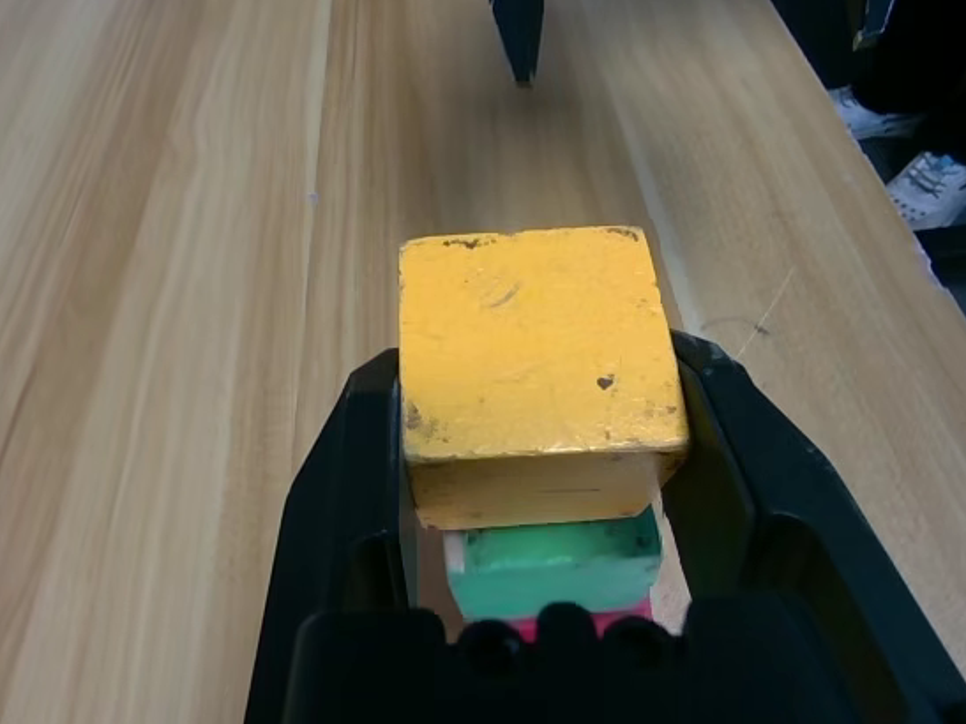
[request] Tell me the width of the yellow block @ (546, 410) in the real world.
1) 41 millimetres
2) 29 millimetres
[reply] 1
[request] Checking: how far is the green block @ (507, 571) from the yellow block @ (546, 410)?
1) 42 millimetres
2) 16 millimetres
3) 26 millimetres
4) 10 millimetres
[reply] 1
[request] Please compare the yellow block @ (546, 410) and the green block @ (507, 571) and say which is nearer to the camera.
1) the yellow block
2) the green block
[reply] 1
